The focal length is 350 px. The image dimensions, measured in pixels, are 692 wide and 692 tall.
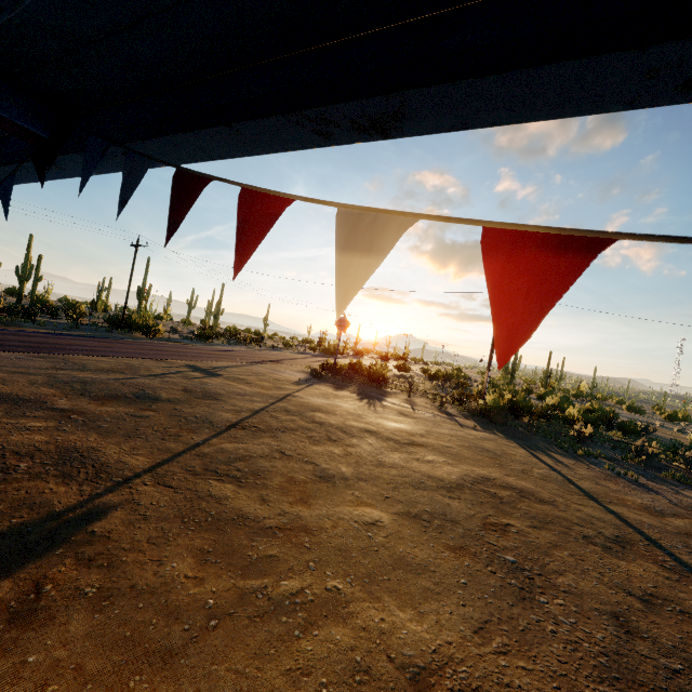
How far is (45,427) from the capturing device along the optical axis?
768 centimetres

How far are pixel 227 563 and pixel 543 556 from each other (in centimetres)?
549

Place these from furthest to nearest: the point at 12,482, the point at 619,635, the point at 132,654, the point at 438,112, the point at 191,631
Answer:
1. the point at 12,482
2. the point at 619,635
3. the point at 191,631
4. the point at 132,654
5. the point at 438,112

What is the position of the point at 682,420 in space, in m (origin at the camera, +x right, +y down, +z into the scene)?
(66.98, 14.73, 68.81)

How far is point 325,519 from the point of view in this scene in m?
6.12

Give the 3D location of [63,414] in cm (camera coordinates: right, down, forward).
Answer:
(-704, 171, 862)

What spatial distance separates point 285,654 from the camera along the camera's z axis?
3449mm

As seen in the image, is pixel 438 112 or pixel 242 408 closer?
pixel 438 112

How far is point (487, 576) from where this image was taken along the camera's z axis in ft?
17.6

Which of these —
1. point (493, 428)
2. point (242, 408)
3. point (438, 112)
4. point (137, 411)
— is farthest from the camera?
point (493, 428)

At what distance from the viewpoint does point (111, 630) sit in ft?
11.1

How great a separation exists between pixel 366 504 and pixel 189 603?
12.6 feet

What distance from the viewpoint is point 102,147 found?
2008mm

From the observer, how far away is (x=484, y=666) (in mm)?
3699

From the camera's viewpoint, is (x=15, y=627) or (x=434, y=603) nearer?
(x=15, y=627)

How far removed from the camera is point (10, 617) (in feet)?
10.9

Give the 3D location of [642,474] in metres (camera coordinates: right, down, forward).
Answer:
(12.51, 5.40, 14.58)

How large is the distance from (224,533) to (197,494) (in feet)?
3.99

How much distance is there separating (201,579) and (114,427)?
5.84 metres

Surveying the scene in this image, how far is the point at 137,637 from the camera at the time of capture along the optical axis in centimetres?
333

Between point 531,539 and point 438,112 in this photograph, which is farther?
point 531,539

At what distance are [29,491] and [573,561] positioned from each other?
9177 millimetres

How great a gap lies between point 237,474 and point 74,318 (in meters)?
35.0
